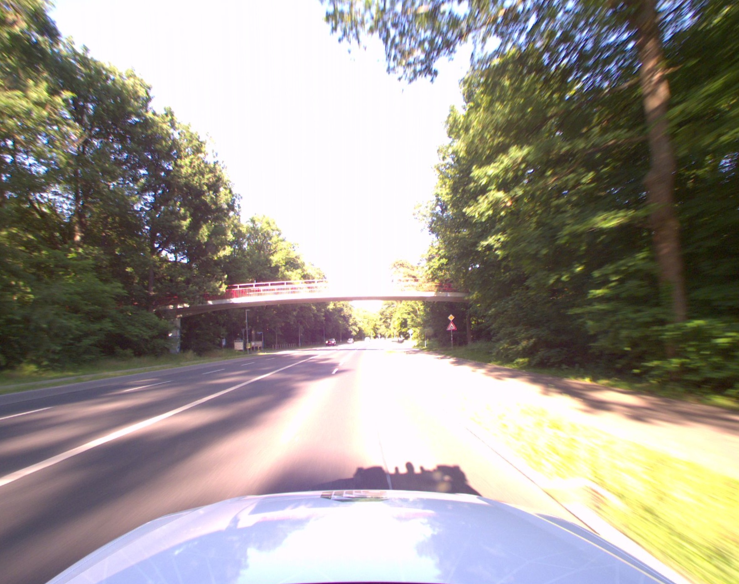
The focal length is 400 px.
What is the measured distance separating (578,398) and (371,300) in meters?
32.8

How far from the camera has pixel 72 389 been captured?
11929 mm

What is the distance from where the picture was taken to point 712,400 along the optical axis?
834 centimetres

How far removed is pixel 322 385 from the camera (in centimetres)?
1307

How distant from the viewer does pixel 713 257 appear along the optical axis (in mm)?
11123

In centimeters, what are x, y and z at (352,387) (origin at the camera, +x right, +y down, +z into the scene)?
(-58, 301, 1254)

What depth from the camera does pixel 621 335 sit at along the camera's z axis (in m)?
10.1

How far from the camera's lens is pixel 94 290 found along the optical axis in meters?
22.9

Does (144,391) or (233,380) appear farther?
(233,380)

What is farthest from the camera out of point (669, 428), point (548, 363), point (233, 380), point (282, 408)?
point (548, 363)

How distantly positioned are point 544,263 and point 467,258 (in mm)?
8661

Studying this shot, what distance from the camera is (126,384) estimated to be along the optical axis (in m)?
13.1

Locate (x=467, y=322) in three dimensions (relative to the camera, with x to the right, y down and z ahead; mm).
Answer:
(10849, 3442, 45476)

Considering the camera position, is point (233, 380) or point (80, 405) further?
point (233, 380)

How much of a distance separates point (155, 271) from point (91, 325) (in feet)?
39.6

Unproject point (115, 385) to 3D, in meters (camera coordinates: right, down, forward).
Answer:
(-8.69, 3.15, 13.04)

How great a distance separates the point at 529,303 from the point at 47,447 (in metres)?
19.3

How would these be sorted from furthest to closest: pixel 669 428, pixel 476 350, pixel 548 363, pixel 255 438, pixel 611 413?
pixel 476 350, pixel 548 363, pixel 611 413, pixel 669 428, pixel 255 438

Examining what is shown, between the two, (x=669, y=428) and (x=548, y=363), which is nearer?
(x=669, y=428)

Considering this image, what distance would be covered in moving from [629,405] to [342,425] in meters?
5.99

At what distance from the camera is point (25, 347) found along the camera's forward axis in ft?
63.1

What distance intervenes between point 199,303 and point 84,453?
30.8 meters

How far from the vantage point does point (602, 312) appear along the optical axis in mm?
11851
